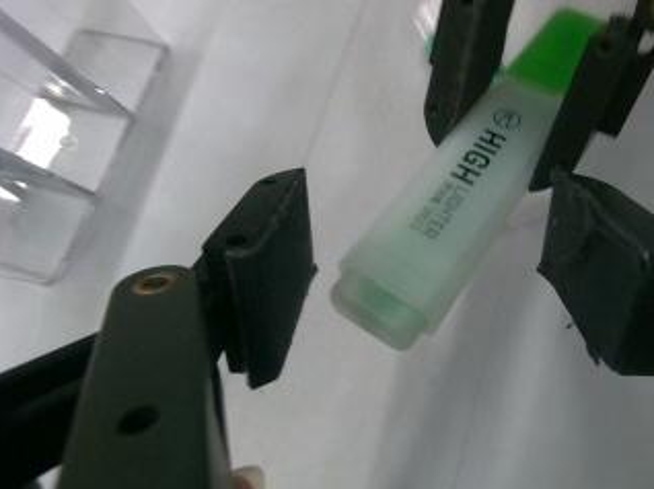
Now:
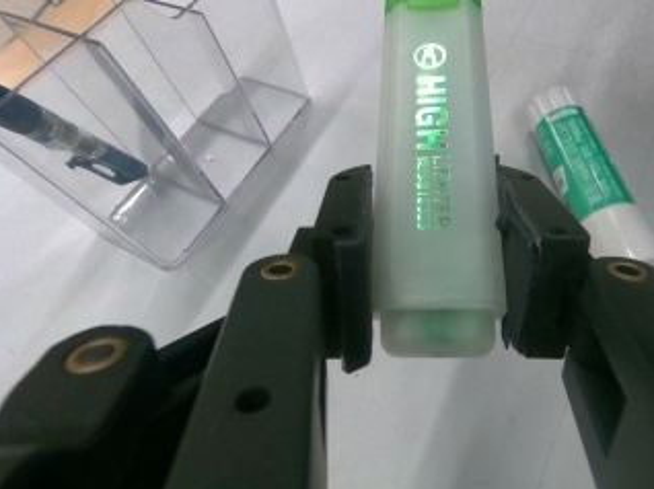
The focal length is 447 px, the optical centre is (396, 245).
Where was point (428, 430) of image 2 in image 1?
[352, 407]
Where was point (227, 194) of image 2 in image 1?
[94, 184]
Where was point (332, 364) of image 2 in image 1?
hidden
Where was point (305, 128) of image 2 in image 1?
[169, 86]
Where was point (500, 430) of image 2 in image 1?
[422, 394]
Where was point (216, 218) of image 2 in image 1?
[91, 215]
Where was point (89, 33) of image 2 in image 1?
out of view
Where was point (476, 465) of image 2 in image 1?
[402, 433]
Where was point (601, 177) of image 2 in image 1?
hidden
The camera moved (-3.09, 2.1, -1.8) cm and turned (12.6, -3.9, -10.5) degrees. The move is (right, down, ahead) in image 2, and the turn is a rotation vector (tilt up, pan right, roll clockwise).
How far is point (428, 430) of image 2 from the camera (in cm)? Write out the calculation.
Same point in image 1: (352, 407)
Lens distortion: small
Without the rotation = (352, 407) rotated by (-12.6, 3.9, 10.5) degrees = (338, 518)
Parallax in x = 338 - 428 = -90 px
Pixels from centre = 338 - 396 = -58 px
Depth = (focal length * move right - pixels from centre * move ahead) / parallax = (447 * (-3.09) - (-58) * (-1.8)) / (-90) = (-1381.23 - 104.4) / (-90) = -1485.63 / (-90) = 16.5 cm
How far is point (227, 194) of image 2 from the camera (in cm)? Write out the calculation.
Same point in image 1: (94, 184)
Lens distortion: small
Without the rotation = (94, 184) rotated by (-12.6, 3.9, 10.5) degrees = (147, 234)
Parallax in x = 147 - 227 = -80 px
Pixels from centre = 147 - 396 = -249 px
Depth = (focal length * move right - pixels from centre * move ahead) / parallax = (447 * (-3.09) - (-249) * (-1.8)) / (-80) = (-1381.23 - 448.2) / (-80) = -1829.43 / (-80) = 22.9 cm
